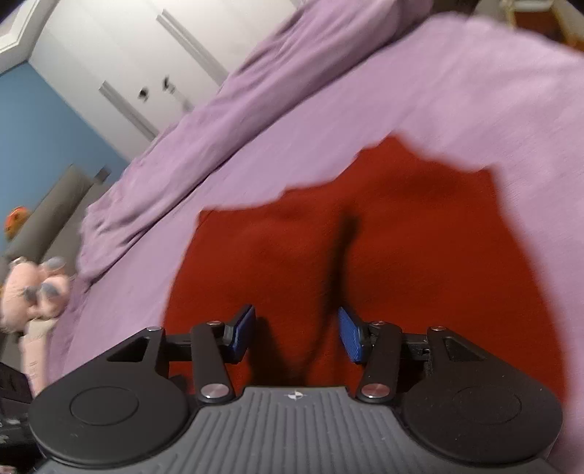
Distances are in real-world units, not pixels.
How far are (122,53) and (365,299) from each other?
2390mm

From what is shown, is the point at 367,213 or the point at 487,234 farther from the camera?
the point at 367,213

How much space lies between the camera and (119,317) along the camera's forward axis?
47.5 centimetres

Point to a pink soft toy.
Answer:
[33,288]

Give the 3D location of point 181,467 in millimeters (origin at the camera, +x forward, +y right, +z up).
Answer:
(33, -20, -38)

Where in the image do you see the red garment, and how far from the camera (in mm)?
(383, 237), 152 mm

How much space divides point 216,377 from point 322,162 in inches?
11.06

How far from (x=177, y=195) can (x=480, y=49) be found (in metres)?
0.680

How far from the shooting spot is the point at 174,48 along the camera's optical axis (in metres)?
1.418

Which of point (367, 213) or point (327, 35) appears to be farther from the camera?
point (327, 35)

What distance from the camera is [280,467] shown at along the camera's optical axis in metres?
0.036

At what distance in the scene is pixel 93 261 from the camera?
33.52 inches

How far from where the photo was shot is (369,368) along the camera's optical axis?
66 millimetres

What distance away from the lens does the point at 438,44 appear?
1.010 ft

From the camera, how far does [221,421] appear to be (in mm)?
46

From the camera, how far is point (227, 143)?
0.536 meters

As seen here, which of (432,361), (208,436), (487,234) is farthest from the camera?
(487,234)

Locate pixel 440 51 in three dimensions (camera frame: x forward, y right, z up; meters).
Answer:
(0.287, 0.219, 0.299)

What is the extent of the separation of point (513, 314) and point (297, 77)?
53.1 cm
